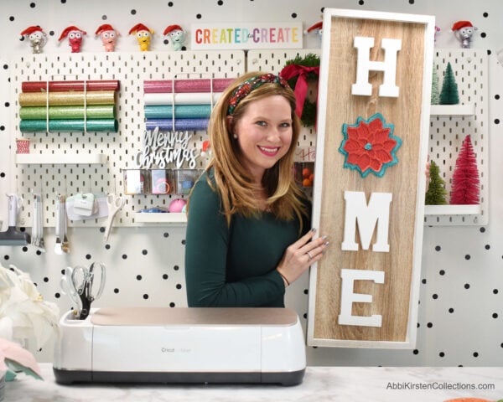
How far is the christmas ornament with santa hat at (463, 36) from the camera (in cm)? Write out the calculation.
Edge pixels: (464, 20), (464, 48)
Actual span across the view ~ 13.5 cm
Span in pixels = 48 - 20 = 28 px
Focal length ~ 540 px
Depth = focal length * actual span / span in pixels = 540 * 13.5 / 28 = 260.4 cm
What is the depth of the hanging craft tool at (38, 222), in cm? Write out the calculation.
Edge pixels: (37, 194), (37, 248)
Actual span across the view ~ 26.6 cm
Span in pixels = 248 - 194 = 54 px
Depth = focal length * actual span / span in pixels = 540 * 26.6 / 54 = 266.0 cm
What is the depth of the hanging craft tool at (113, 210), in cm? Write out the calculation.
Edge pixels: (122, 196), (104, 241)
Actual span across the view ~ 23.5 cm
Span in pixels = sqrt((122 - 104)**2 + (241 - 196)**2) = 48 px
Depth = focal length * actual span / span in pixels = 540 * 23.5 / 48 = 264.4 cm
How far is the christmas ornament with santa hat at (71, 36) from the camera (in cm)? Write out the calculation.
Edge pixels: (58, 38), (81, 50)
Actual span across the view ~ 12.8 cm
Span in pixels = sqrt((81 - 58)**2 + (50 - 38)**2) = 26 px
Depth = focal length * actual span / span in pixels = 540 * 12.8 / 26 = 265.8 cm
